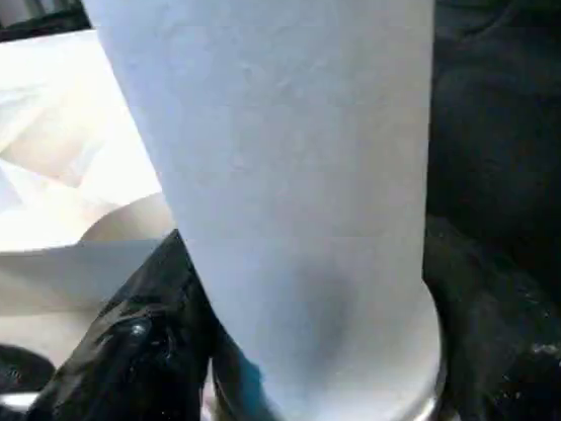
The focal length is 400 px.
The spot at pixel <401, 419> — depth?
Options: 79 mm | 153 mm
79 mm
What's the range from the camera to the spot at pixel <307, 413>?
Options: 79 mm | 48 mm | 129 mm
79 mm
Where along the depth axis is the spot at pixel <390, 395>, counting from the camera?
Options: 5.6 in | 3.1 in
3.1 in
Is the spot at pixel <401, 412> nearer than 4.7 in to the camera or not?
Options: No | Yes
Yes
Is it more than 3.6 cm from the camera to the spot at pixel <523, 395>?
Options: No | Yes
Yes
